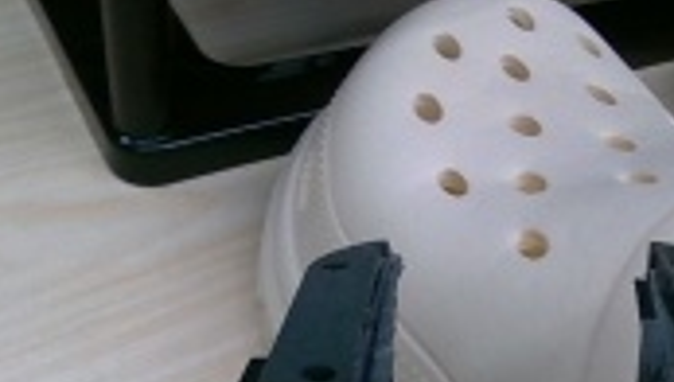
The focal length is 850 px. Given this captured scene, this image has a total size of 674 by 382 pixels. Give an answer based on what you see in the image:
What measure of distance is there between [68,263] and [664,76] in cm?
23.1

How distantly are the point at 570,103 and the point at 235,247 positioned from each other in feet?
0.331

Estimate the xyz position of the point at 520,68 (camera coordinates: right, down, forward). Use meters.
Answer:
(0.044, -0.029, 0.201)

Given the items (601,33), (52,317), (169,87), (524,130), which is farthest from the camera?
(601,33)

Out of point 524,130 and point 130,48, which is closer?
point 524,130

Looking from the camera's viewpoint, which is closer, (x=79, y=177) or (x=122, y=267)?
(x=122, y=267)

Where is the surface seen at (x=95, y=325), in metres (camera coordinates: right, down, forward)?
(-0.059, 0.034, 0.215)

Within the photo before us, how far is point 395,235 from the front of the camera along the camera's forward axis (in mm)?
170

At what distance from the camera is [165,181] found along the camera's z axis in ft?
0.823

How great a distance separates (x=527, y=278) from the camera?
0.143m

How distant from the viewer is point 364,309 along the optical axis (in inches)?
3.55

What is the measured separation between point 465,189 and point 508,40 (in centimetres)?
5.1

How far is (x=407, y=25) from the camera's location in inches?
8.22

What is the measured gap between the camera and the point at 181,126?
24.9 centimetres

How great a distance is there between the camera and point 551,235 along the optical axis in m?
0.149

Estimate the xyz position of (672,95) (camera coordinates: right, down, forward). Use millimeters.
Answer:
(130, -37, 318)

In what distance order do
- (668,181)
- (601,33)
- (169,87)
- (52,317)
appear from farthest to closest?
1. (601,33)
2. (169,87)
3. (52,317)
4. (668,181)

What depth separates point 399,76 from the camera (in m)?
0.197

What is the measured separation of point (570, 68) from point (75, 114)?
0.493ft

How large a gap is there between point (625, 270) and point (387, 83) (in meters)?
0.088

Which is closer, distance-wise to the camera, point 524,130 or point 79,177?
point 524,130

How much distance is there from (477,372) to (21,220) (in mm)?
145

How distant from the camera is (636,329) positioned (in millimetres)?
105
